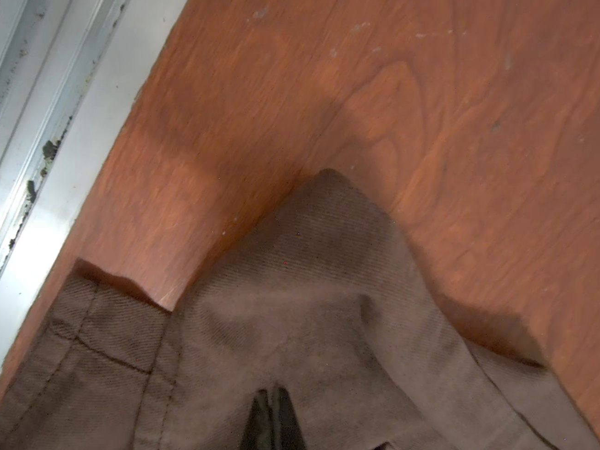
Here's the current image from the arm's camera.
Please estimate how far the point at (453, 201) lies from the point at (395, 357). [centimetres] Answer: 8.2cm
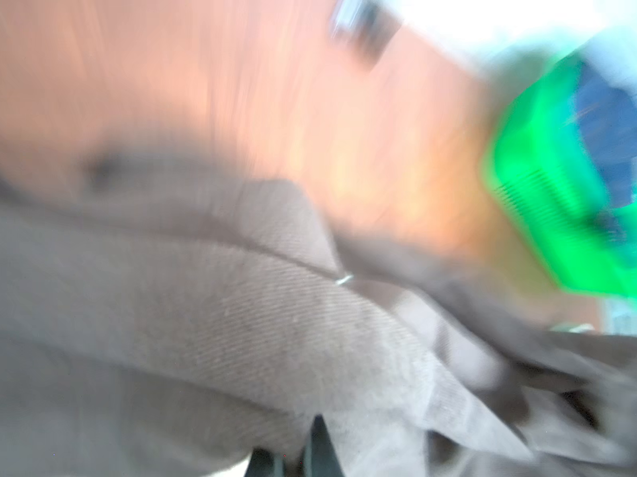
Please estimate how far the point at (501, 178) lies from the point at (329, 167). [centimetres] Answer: 30.7cm
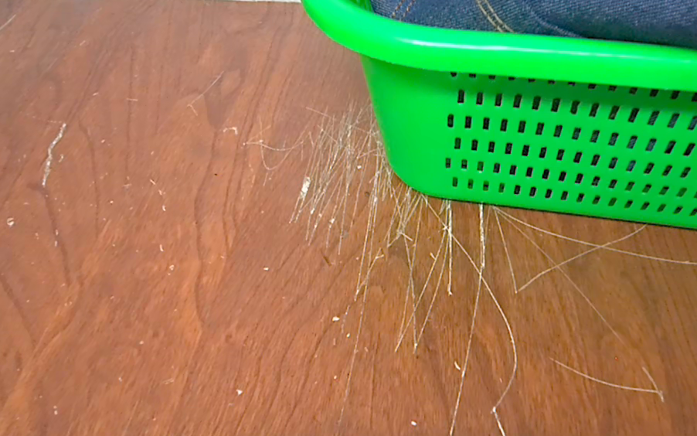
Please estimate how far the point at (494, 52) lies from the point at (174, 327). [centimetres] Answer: 16.3cm
